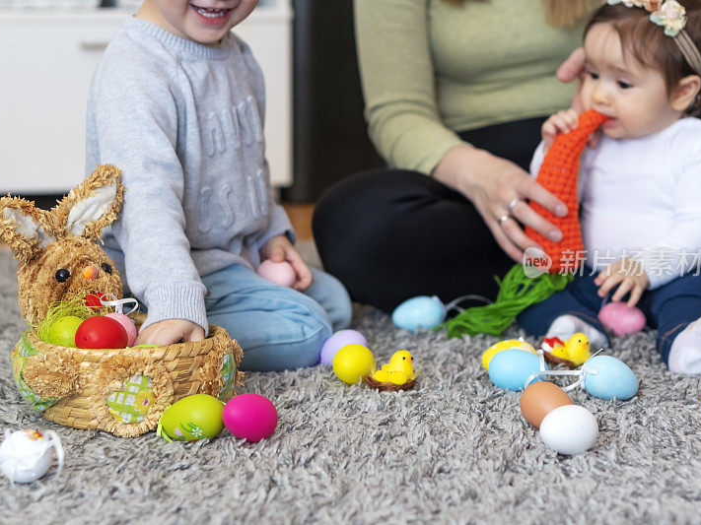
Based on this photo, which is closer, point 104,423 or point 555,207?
point 104,423

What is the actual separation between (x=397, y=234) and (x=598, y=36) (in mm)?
431

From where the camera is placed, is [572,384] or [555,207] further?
[555,207]

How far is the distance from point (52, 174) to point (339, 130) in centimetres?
90

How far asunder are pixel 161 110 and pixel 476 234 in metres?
0.54

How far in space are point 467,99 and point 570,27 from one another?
213mm

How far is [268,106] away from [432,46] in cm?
112

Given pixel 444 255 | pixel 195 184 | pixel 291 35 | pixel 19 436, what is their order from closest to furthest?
pixel 19 436 → pixel 195 184 → pixel 444 255 → pixel 291 35

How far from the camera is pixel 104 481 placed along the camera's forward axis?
72 centimetres

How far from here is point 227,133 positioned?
1.11 metres

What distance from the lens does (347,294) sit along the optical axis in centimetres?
128

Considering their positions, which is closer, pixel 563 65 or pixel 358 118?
pixel 563 65

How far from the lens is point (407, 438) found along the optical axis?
0.82 m

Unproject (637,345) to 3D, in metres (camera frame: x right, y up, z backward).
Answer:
(0.41, -0.12, -1.16)

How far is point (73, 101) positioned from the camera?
7.74 feet

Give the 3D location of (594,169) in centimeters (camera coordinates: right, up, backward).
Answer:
(40, 15, -133)

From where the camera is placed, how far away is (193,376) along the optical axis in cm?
83

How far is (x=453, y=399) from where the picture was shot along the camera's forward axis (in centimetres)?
93

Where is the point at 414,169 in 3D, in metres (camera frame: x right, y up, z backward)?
(0.11, 0.16, -1.36)

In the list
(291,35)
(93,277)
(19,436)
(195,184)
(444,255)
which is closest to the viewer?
(19,436)

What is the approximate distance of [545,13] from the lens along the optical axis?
1390 mm

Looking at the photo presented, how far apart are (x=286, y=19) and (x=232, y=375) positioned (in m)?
1.75

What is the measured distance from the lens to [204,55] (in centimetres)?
109
